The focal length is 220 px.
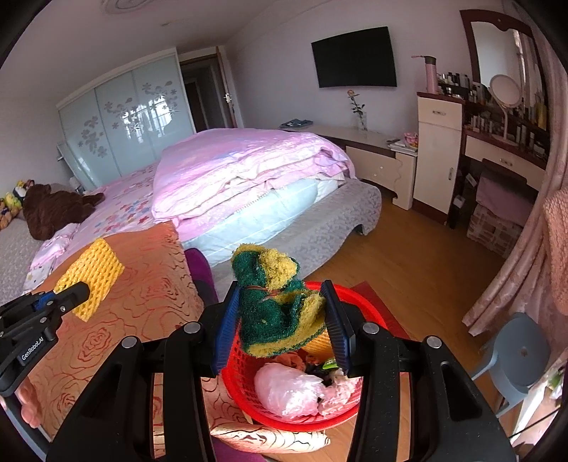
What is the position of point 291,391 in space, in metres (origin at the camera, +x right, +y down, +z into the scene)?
(0.010, 0.168, 0.190)

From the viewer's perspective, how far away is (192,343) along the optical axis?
6.7cm

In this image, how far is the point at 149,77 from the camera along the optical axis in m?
2.324

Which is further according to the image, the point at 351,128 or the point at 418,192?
the point at 351,128

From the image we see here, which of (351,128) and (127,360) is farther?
(351,128)

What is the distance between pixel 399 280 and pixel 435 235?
1.483 ft

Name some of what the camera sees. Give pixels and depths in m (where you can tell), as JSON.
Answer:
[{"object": "red basket", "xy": [245, 373], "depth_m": 0.249}, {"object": "pink bag", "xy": [288, 391], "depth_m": 0.192}, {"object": "net", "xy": [93, 277]}, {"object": "curtain", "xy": [525, 249]}, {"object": "grey-blue stool", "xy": [515, 355]}, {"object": "brown plush toy", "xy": [53, 210]}]

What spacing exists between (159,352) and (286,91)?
9.748ft

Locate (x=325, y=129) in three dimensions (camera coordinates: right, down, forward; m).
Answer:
(0.418, -1.003, 1.914)

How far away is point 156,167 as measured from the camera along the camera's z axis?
173.7cm

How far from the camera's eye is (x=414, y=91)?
1124mm

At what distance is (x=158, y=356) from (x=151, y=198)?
1.167 metres

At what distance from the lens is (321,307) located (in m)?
0.099

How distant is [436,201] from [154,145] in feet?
12.358

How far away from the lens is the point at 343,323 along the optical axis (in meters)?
0.080

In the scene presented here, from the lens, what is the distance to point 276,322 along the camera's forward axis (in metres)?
0.095

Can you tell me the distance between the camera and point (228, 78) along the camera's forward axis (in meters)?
3.244

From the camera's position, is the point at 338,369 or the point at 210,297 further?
the point at 210,297
